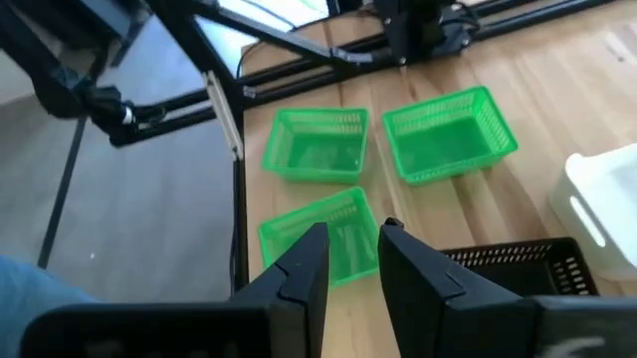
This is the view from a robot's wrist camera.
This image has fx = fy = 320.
Input: Q: how far are the fingertips from the green baskets seen at <348, 244>?
1: 57.0 centimetres
2: 22.2 centimetres
3: 35.5 centimetres
Output: 3
